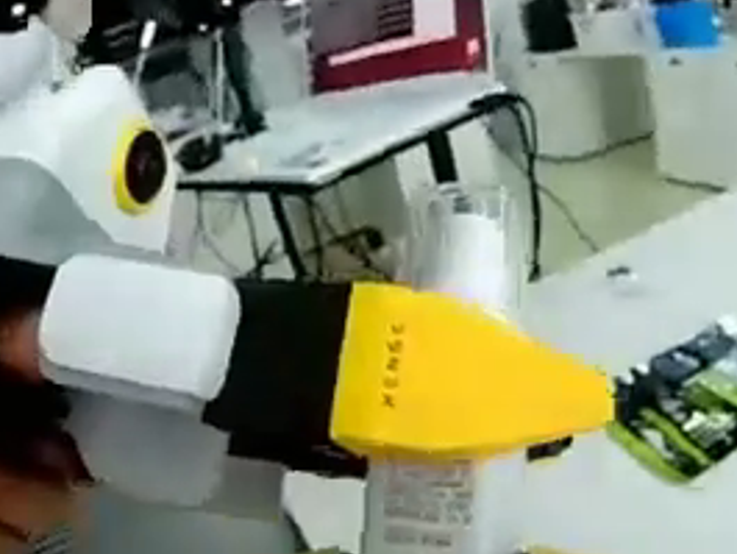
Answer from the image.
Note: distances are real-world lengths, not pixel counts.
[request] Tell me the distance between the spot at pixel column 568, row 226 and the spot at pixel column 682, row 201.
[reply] The distance is about 61.9 cm.
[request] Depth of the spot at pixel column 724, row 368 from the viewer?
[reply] It's roughly 35.8 cm from the lens.
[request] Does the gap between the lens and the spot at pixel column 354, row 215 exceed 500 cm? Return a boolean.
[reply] false
